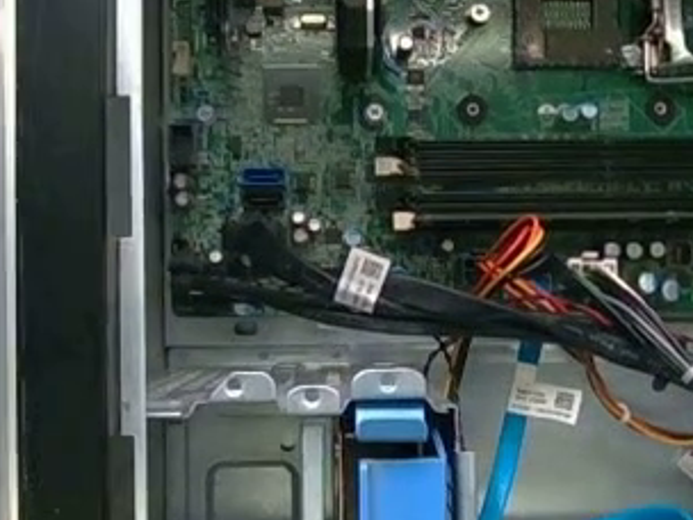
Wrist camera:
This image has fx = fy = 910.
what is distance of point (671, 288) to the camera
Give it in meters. That's 0.347 m.
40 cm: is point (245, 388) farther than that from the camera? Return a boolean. false
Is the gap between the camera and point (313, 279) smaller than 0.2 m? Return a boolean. false
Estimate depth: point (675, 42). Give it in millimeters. It's about 351 mm away.
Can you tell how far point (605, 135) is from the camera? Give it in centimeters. Roughly 35.7 cm.
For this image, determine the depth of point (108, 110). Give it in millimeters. 202 mm from the camera.
